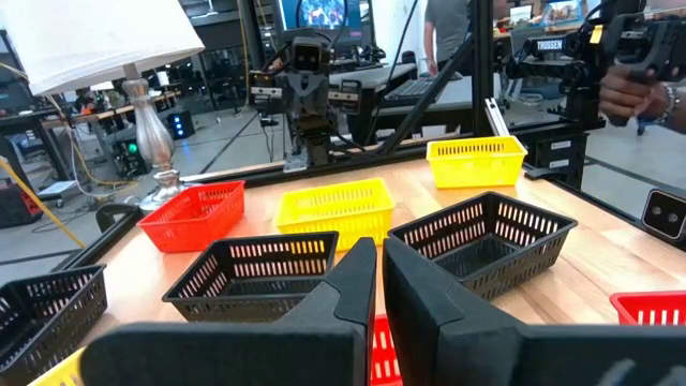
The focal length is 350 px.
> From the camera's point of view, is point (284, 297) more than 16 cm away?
yes
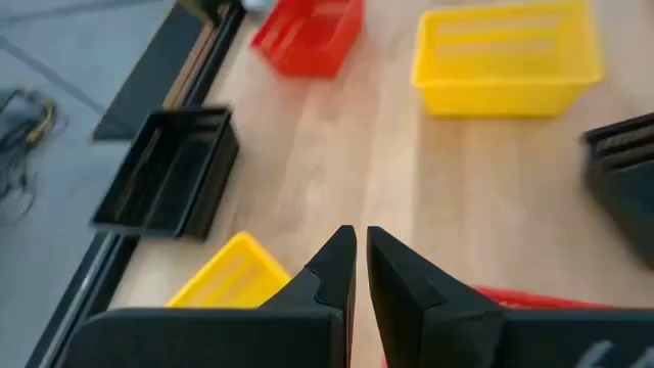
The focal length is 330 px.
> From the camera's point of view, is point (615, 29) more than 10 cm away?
yes
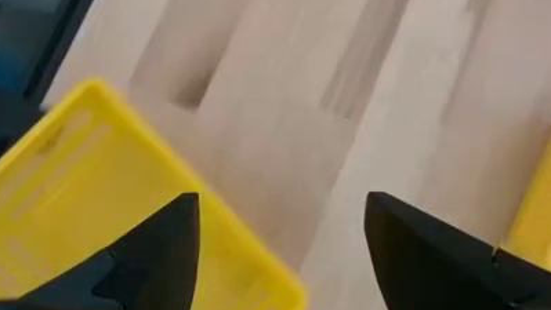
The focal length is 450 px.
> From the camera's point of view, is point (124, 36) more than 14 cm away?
yes
